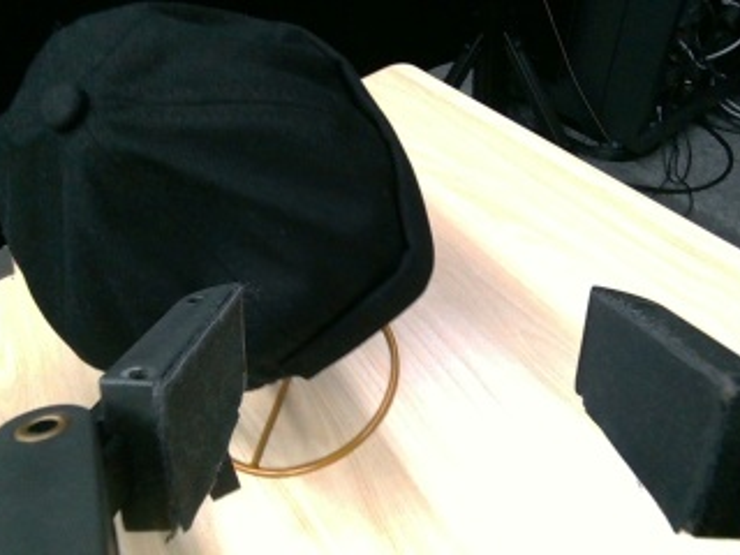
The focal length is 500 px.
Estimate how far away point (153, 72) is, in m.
0.17
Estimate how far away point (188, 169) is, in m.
0.17
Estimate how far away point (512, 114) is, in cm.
160.1
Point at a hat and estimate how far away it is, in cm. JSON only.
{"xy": [197, 167], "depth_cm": 16.8}
